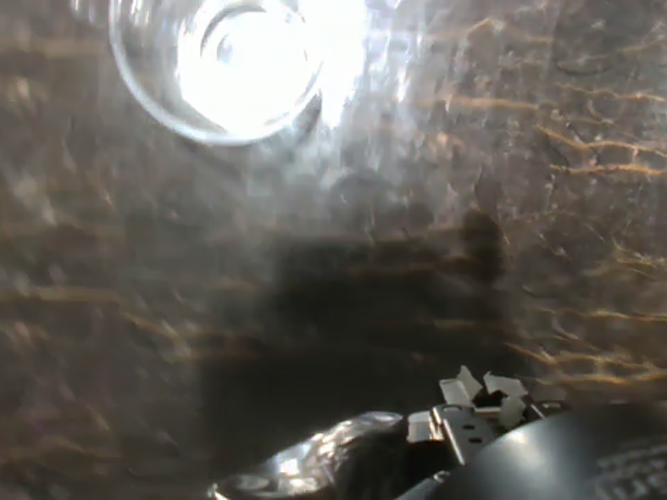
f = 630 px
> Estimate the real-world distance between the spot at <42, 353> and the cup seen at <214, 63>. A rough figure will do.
217 millimeters
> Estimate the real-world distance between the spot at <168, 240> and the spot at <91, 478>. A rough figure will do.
171 millimeters
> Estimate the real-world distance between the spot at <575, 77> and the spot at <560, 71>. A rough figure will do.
11 millimeters
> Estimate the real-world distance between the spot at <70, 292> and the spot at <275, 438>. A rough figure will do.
165 millimeters
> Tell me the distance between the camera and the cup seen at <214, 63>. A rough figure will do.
392 millimeters
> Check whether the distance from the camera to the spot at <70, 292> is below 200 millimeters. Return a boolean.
false
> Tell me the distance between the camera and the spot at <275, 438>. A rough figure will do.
435 millimeters
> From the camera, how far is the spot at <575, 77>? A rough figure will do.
400 millimeters
